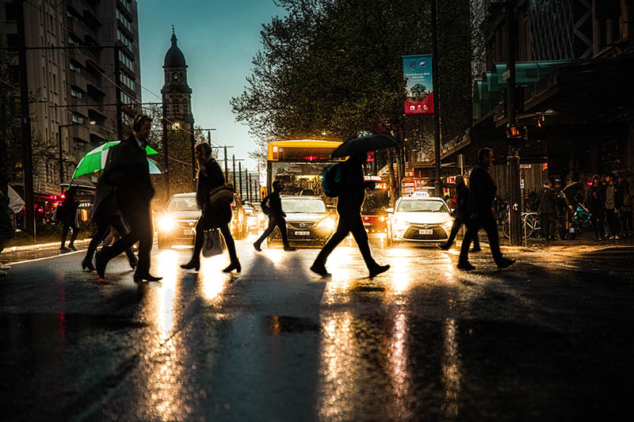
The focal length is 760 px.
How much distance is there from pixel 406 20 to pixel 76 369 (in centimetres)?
3621

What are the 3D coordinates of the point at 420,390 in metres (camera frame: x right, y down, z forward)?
(0.54, 0.95, 4.01)

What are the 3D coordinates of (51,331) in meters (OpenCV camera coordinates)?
(-2.00, 0.91, 5.76)

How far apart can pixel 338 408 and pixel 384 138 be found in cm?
840

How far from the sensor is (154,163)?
19.7m

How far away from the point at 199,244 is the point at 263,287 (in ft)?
6.67

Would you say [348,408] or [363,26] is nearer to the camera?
[348,408]

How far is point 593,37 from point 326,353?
29989mm

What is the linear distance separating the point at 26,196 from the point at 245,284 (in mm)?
19325

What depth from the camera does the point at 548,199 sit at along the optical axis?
21.6 m

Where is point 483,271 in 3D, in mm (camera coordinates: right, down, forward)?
(2387, 873, 10914)

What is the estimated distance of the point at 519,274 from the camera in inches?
413

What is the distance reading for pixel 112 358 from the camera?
15.6 ft

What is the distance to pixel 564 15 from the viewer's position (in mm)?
34594

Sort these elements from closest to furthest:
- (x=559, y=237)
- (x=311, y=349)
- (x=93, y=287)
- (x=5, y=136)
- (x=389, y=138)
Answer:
(x=311, y=349), (x=93, y=287), (x=389, y=138), (x=559, y=237), (x=5, y=136)

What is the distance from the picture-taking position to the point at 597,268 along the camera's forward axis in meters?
11.6

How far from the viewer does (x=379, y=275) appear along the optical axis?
411 inches

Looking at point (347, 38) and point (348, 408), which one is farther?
point (347, 38)

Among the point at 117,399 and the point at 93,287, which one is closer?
the point at 117,399

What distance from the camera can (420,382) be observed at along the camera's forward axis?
4.18 metres

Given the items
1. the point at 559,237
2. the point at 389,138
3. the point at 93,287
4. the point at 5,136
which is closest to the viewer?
the point at 93,287

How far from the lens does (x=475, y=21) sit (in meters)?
43.1

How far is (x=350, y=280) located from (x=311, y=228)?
10689 millimetres
